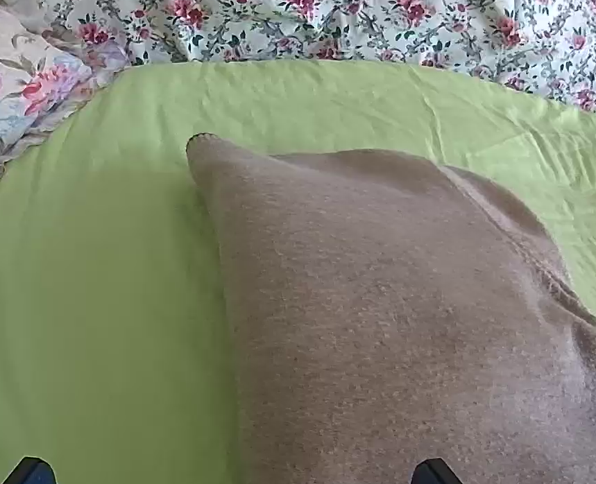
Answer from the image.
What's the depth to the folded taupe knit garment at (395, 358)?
17.8 cm.

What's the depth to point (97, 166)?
37.9 cm.

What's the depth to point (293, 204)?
23.7 cm.

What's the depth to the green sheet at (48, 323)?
24.7 cm.

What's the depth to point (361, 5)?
51.1 cm.

